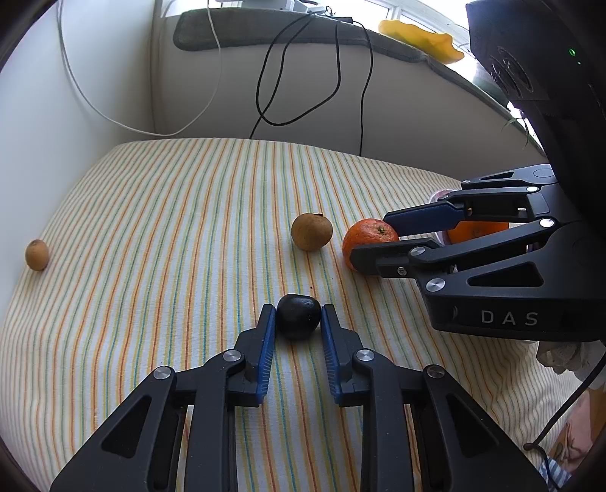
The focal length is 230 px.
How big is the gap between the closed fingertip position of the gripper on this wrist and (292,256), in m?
0.040

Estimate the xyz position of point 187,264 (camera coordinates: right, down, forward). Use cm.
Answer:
(-7.1, 0.9, 13.5)

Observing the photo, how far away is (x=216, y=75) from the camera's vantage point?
0.927 ft

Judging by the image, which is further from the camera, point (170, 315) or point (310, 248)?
point (310, 248)

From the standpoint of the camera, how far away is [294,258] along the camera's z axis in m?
0.155

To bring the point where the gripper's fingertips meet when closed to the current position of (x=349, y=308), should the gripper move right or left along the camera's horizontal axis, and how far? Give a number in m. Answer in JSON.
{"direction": "right", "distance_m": 0.032}

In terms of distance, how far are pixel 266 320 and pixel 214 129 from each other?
0.377 m

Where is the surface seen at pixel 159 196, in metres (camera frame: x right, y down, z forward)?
(-0.120, -0.047, 0.170)

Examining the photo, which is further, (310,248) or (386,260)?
(310,248)

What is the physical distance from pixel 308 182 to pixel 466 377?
0.212 metres

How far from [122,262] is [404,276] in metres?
0.173

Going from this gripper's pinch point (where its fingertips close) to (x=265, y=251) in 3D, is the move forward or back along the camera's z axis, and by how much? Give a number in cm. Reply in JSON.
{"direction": "forward", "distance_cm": 2.4}

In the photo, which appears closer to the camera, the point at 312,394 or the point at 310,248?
the point at 312,394

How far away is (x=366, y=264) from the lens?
0.128m

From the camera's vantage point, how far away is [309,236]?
14.8 cm

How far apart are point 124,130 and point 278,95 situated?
0.253m

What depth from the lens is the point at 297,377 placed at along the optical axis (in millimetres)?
104

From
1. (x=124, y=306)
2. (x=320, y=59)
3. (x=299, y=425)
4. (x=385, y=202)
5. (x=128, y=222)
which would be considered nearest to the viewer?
(x=299, y=425)

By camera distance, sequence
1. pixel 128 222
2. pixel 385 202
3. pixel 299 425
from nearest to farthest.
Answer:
pixel 299 425
pixel 128 222
pixel 385 202

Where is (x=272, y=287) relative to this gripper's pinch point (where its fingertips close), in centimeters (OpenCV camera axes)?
(-1.5, -1.2, 0.7)

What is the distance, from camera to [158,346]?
99mm

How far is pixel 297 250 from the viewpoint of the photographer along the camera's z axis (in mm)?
160

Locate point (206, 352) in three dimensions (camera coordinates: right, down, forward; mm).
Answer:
(-47, 52, 104)

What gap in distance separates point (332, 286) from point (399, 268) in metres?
0.053

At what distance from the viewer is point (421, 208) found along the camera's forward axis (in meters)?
0.132

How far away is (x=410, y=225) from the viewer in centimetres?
14.2

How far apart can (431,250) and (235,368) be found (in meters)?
0.090
